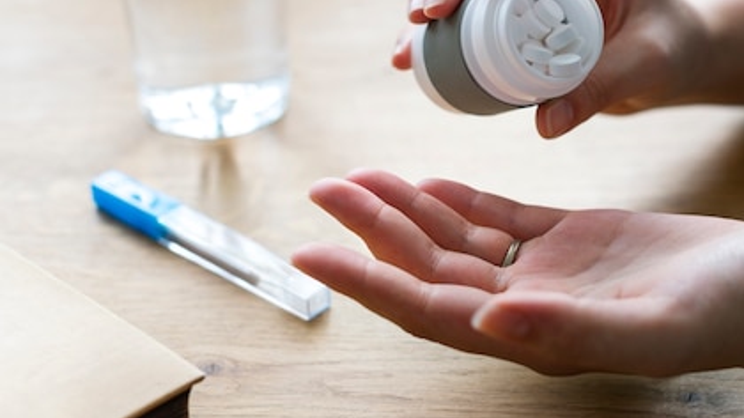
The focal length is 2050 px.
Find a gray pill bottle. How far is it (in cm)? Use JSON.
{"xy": [511, 45], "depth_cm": 64.0}
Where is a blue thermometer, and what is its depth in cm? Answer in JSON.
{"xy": [209, 245], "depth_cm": 70.5}
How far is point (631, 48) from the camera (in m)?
0.733
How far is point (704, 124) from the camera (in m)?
0.811
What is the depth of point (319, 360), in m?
0.663
